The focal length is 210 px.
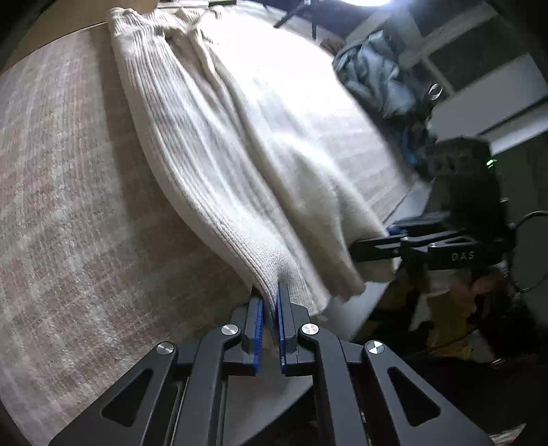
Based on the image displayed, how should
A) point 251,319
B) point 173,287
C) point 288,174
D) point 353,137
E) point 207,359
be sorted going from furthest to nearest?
point 353,137 > point 288,174 > point 173,287 > point 251,319 > point 207,359

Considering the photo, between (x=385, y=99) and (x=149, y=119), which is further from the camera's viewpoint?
(x=385, y=99)

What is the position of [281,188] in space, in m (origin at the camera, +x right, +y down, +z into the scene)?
(0.008, -0.035, 0.169)

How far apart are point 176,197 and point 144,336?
9.3 centimetres

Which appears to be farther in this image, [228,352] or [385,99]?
[385,99]

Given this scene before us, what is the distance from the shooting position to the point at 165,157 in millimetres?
116

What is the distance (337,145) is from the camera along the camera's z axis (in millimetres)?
269

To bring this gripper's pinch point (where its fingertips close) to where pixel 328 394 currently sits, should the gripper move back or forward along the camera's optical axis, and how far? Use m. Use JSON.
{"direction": "back", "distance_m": 0.085}

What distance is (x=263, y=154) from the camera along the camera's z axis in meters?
0.169

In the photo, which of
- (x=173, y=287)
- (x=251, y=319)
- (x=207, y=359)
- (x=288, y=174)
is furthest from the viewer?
(x=288, y=174)

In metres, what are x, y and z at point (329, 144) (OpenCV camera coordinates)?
(0.078, -0.116, 0.259)

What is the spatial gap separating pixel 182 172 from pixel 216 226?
42 mm

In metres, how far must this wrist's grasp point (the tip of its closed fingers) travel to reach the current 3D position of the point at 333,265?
0.075

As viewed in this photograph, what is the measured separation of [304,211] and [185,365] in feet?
0.459

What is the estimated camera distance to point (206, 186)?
12.6 centimetres

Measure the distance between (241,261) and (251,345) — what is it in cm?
4.8

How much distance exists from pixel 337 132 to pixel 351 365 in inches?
11.75

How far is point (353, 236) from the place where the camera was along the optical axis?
0.620ft

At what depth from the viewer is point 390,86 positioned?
348 mm

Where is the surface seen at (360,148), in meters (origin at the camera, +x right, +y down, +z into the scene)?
(0.142, -0.133, 0.298)

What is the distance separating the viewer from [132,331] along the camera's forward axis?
10.4 centimetres

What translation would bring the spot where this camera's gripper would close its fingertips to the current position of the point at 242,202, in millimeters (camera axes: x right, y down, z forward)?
(-20, -55, 13)

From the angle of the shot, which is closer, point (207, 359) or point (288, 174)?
point (207, 359)

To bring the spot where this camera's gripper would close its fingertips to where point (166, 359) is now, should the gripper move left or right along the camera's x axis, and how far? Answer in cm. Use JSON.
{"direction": "left", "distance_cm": 3.8}

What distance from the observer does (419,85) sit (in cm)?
34.7

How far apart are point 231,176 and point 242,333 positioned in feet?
0.347

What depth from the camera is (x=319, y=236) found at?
0.579 ft
